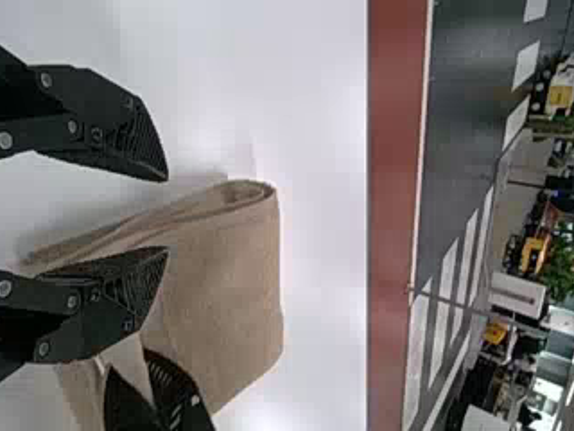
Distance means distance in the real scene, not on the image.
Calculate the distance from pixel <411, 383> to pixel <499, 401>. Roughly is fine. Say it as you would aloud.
five hundred thirty-six centimetres
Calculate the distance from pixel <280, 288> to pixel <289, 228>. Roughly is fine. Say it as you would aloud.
eight centimetres
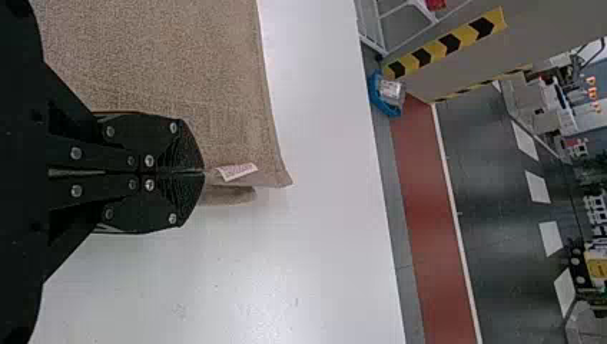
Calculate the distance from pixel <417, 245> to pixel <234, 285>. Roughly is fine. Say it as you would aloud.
two hundred eleven centimetres
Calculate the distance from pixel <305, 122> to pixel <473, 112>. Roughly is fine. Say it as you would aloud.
four hundred twenty-nine centimetres
